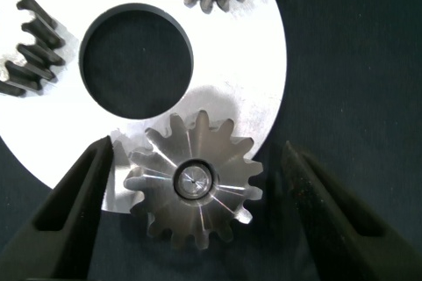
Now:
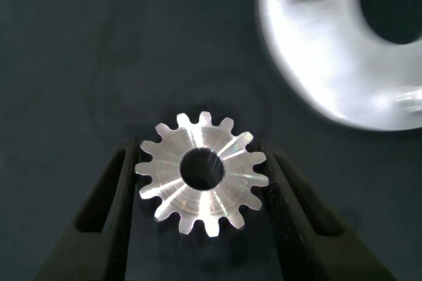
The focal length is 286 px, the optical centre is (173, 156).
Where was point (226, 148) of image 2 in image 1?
moved
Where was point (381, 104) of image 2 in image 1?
hidden
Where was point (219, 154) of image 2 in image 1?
moved
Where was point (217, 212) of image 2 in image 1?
moved
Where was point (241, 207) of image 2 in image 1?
on the gripper
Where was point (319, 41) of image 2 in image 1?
[86, 125]
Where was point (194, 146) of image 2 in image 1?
moved
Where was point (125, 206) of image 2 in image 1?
on the gripper
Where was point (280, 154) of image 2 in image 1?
on the gripper
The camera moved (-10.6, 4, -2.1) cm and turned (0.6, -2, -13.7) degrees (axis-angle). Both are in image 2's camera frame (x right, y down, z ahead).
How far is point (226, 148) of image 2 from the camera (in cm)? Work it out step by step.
In image 1: it moved, so can't triangulate
Depth ≈ 11.0 cm
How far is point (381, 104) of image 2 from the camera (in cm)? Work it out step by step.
In image 1: hidden, so can't triangulate
Depth ≈ 15.2 cm
